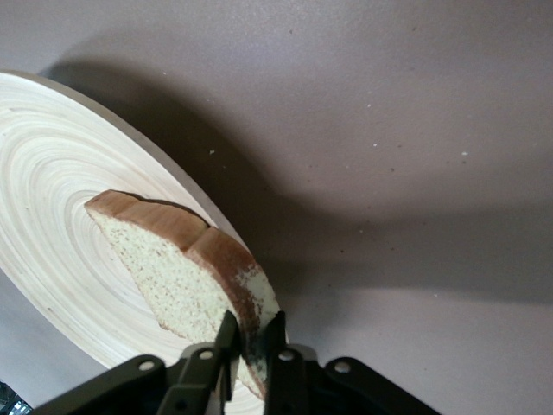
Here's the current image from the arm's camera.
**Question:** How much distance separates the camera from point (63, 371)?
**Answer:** 63.3 centimeters

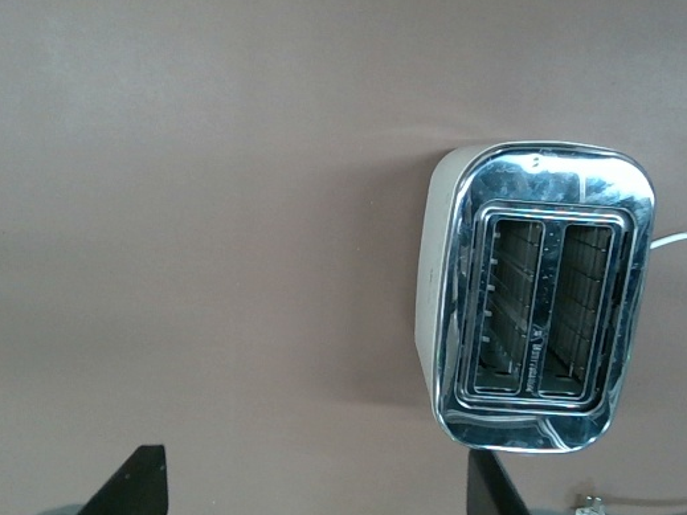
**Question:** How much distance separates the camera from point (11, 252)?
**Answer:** 58.1 centimeters

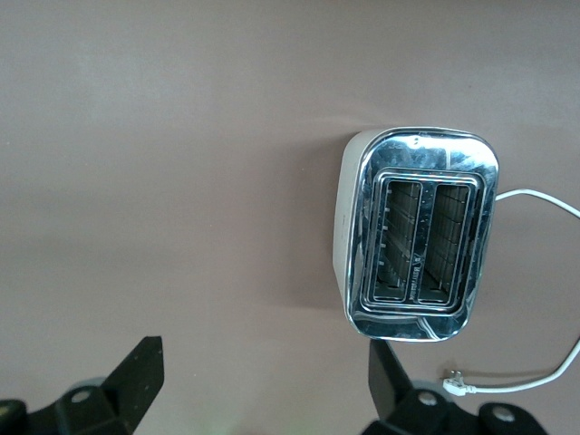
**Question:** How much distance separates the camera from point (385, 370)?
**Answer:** 12.1 centimeters

